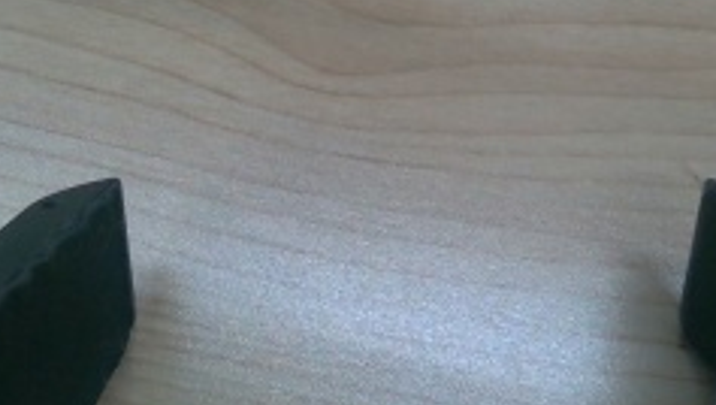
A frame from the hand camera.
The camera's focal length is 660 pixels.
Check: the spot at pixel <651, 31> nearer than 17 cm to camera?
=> Yes.
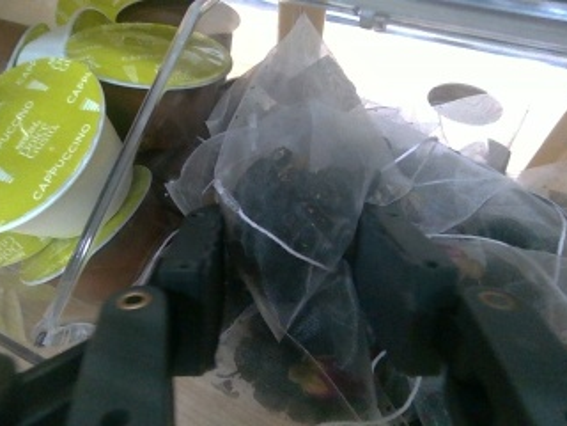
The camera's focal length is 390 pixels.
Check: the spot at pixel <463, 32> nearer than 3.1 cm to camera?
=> No.
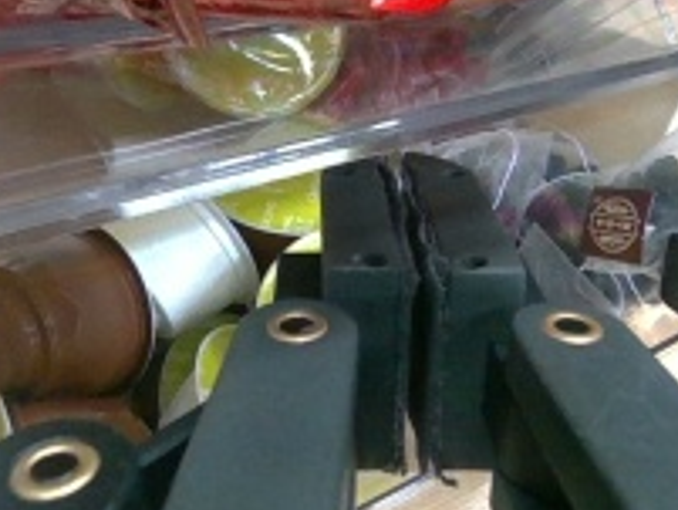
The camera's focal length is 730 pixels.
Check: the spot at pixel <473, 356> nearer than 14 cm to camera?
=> Yes.
